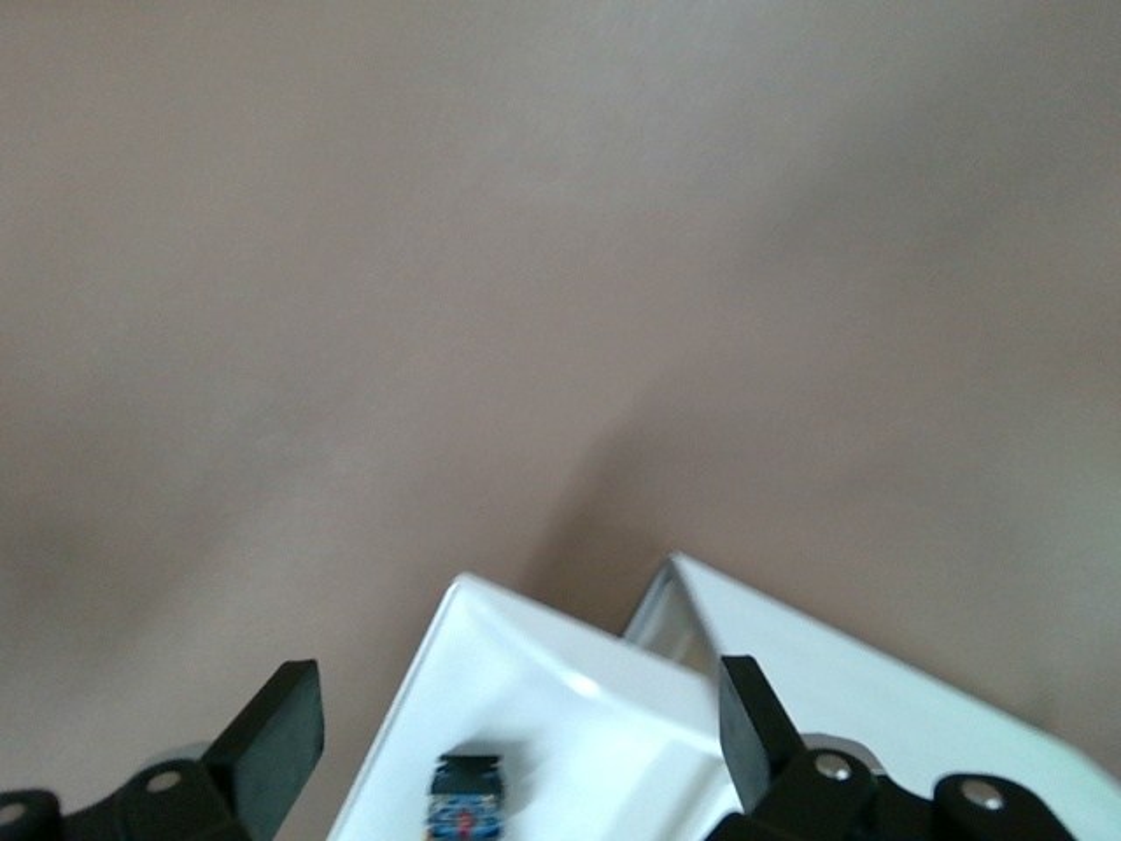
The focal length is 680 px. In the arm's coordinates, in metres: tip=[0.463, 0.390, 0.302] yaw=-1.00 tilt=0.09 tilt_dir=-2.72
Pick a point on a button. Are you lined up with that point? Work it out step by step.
Button: pixel (463, 799)
Going straight down, the gripper lands at: (549, 421)
Offset right in the picture ~ -0.038 m
Offset up in the picture ~ -0.146 m
Picture right, in the arm's axes = (cos(yaw), sin(yaw)) = (cos(-1.00), sin(-1.00)) = (0.540, -0.841)
Picture up, in the arm's axes = (-sin(yaw), cos(yaw)) = (0.841, 0.540)
Move = offset right * picture right + offset up * picture up = -0.038 * (0.540, -0.841) + (-0.146) * (0.841, 0.540) = (-0.143, -0.047) m
Goal = tip + move = (0.463, 0.390) + (-0.143, -0.047) = (0.320, 0.343) m
Length of the move = sqrt((-0.143)**2 + (-0.047)**2) = 0.151 m
Lined up (within 0.02 m)? 0.151 >= 0.02, so no
